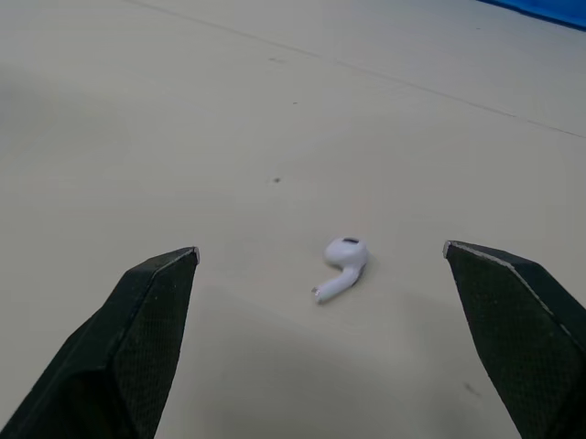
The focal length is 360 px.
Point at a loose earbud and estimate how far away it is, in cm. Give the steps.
Location: (341, 266)
Edges: (333, 298), (351, 238)
Size in the image = √((351 − 333)² + (298 − 238)²) = 63 px
True size ≈ 2.6 cm
Distance = focal length × true size ÷ size in the image = 360 × 2.6 ÷ 63 = 14.9 cm
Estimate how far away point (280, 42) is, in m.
0.282
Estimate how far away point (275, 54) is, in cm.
27.0
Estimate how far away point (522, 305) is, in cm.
6.9
